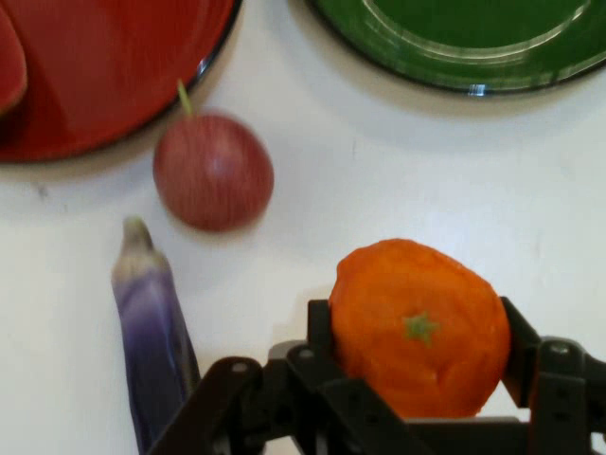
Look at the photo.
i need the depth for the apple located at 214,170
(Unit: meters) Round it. 0.28 meters
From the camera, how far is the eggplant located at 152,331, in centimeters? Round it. 29 centimeters
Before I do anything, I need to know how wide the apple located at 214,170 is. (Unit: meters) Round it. 0.06 meters
